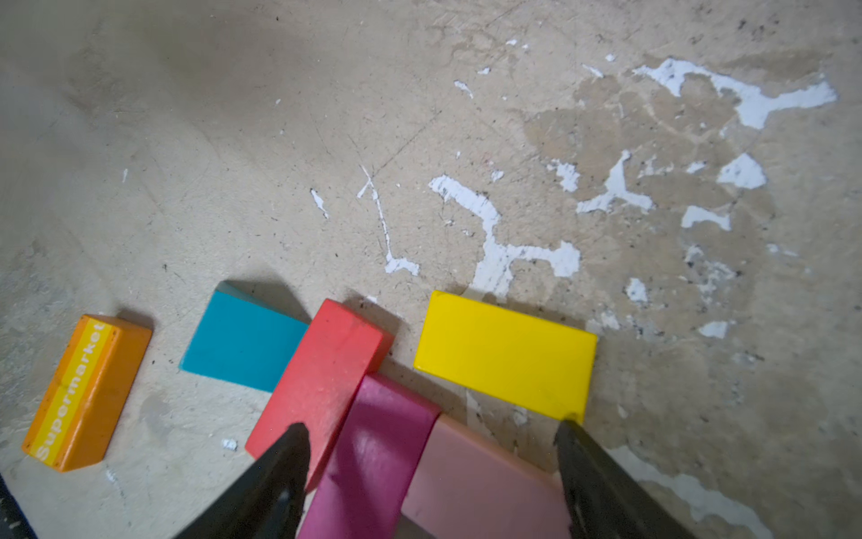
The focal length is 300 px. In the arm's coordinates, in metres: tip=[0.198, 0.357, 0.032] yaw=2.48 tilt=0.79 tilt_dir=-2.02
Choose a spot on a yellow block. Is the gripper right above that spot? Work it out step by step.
Yellow block: at (522, 358)
Where the gripper would land: (433, 434)
Gap right in the picture: about 0.031 m
Gap up in the picture: about 0.023 m
Picture right, in the arm's axes = (cos(yaw), sin(yaw)) = (cos(2.48), sin(2.48)) = (-0.789, 0.614)
Picture up, in the arm's axes = (-sin(yaw), cos(yaw)) = (-0.614, -0.789)
Move = gap right * picture right + gap up * picture up = 0.031 * (-0.789, 0.614) + 0.023 * (-0.614, -0.789) = (-0.039, 0.001) m
Goal = tip + move = (0.198, 0.357) + (-0.039, 0.001) = (0.159, 0.358) m
Length of the move = sqrt((-0.039)^2 + 0.001^2) = 0.039 m
Lined up (within 0.02 m)? 0.039 >= 0.02, so no
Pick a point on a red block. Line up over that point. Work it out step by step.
Red block: at (342, 349)
Where the gripper would land: (433, 434)
Gap right in the picture: about -0.035 m
Gap up in the picture: about 0.027 m
Picture right, in the arm's axes = (cos(yaw), sin(yaw)) = (cos(2.48), sin(2.48)) = (-0.789, 0.614)
Picture up, in the arm's axes = (-sin(yaw), cos(yaw)) = (-0.614, -0.789)
Move = gap right * picture right + gap up * picture up = -0.035 * (-0.789, 0.614) + 0.027 * (-0.614, -0.789) = (0.011, -0.043) m
Goal = tip + move = (0.198, 0.357) + (0.011, -0.043) = (0.209, 0.314) m
Length of the move = sqrt(0.011^2 + (-0.043)^2) = 0.044 m
Already lined up (within 0.02 m)? 0.044 >= 0.02, so no
